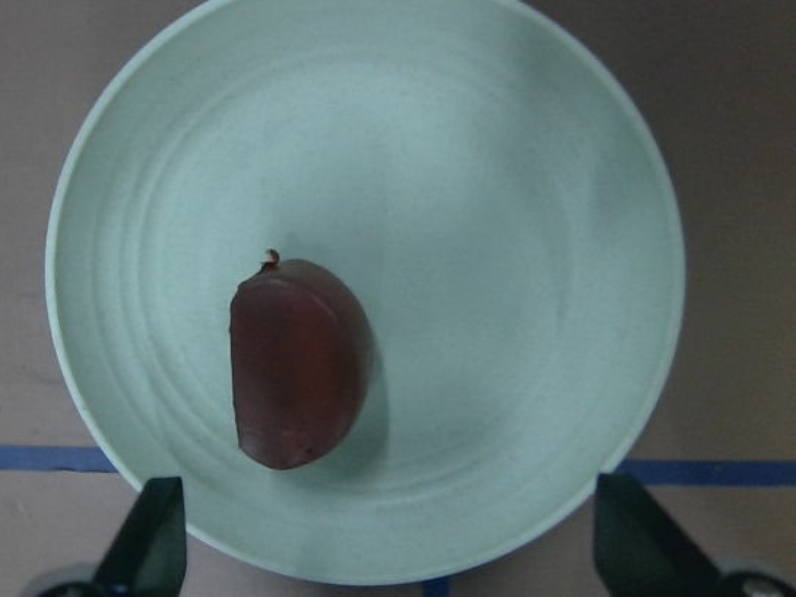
grip width for the brown bun (cm): 4
the brown bun span (cm): 6
